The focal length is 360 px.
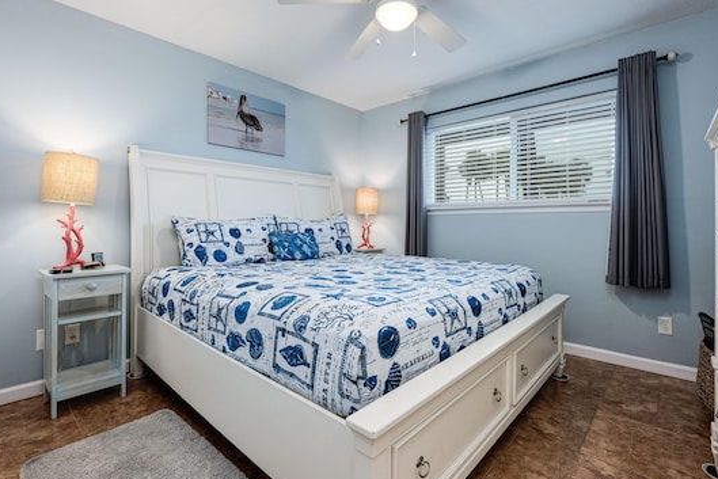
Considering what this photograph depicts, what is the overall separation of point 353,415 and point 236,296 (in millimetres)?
849

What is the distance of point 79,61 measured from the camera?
2399mm

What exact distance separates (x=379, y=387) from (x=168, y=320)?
1.54m

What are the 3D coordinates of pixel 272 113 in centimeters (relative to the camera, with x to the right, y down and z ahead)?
(-85, -123, 352)

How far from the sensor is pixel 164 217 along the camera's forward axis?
2.71 metres

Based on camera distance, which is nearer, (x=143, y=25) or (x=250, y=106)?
(x=143, y=25)

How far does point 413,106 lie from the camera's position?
158 inches

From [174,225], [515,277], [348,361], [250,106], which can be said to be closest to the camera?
[348,361]

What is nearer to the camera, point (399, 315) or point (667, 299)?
point (399, 315)

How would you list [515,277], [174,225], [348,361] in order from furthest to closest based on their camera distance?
1. [174,225]
2. [515,277]
3. [348,361]

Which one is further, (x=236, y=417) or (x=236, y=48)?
(x=236, y=48)

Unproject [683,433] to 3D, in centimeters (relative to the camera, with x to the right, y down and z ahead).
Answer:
(163, 98, 187)

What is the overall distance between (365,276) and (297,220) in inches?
47.8

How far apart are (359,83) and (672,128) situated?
2563 mm

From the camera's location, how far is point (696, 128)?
246 cm

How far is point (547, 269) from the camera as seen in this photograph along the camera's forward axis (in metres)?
3.10

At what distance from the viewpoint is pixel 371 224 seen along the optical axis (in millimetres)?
4394

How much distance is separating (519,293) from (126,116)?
292 centimetres

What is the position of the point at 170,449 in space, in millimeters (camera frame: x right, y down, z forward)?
(-873, 971, 1686)

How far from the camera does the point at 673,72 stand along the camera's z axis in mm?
2536

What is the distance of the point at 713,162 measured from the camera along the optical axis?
241cm

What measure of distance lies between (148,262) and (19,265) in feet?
2.23

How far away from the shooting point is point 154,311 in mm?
2318
